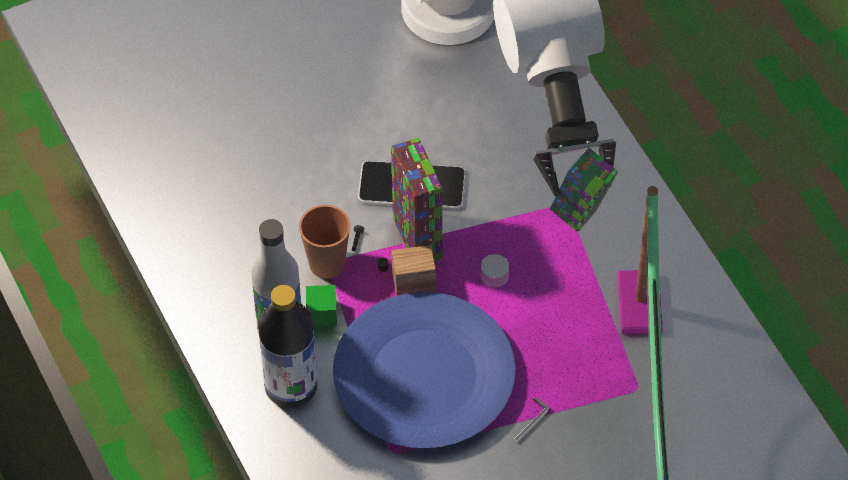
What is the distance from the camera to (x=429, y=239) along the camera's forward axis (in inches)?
139.70

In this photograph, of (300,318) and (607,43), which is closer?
(300,318)

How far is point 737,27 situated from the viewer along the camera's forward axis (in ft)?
15.62

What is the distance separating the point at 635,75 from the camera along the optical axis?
470.4cm

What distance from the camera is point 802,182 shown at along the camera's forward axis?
457.5cm

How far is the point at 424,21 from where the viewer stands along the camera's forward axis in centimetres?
378.1

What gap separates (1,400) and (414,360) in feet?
2.08

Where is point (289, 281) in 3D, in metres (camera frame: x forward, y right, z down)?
(3.410, -0.169, 0.052)

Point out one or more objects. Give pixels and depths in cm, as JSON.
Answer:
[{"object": "cup", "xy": [325, 239], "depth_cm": 358.9}, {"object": "hex key", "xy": [535, 419], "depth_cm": 345.5}]

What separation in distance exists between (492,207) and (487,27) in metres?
0.30

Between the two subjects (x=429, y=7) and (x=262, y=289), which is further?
(x=429, y=7)

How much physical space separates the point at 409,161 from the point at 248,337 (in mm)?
314

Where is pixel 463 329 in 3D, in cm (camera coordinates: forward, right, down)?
(352.7, 5.1, 11.6)

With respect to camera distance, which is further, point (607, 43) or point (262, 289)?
point (607, 43)

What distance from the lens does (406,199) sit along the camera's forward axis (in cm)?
351.0

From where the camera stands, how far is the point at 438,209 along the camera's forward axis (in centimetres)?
349.9

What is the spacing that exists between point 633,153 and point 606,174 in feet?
1.62

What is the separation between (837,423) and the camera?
14.148 ft
